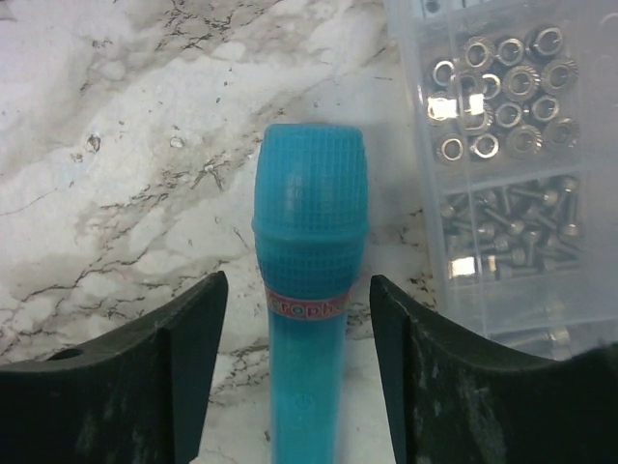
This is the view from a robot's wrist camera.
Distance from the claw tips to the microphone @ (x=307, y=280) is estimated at 14 millimeters.
